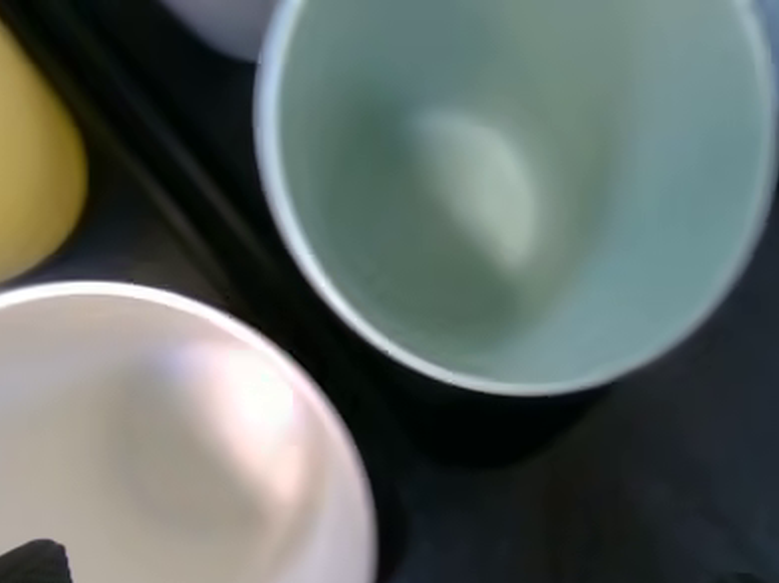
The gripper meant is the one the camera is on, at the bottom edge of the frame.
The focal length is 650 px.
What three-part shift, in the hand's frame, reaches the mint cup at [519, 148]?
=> right: 31 mm, then up: 44 mm, then forward: 97 mm
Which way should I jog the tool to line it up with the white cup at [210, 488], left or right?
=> left
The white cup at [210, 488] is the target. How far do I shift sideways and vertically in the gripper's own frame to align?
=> left: 47 mm, then down: 34 mm
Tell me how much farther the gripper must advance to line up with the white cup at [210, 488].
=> 59 mm
